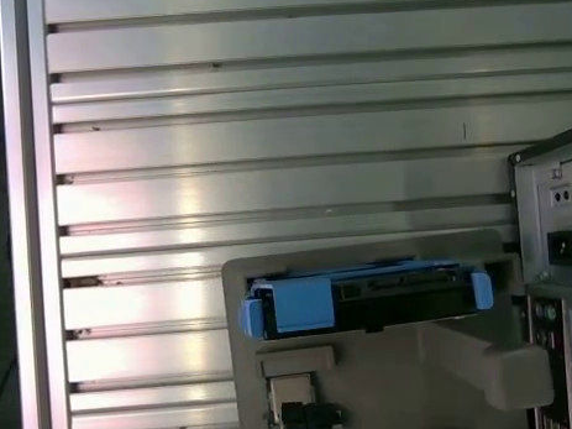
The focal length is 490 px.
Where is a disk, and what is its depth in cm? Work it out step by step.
Location: (377, 301)
Edges: (244, 314), (492, 282)
Span in pixels = √((492 - 244)² + (314 - 282)²) = 250 px
True span ≈ 11.0 cm
Depth = focal length × true span / span in pixels = 490 × 11.0 / 250 = 21.6 cm
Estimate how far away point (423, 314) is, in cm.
22.4
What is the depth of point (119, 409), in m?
0.373
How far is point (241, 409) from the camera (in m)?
0.365
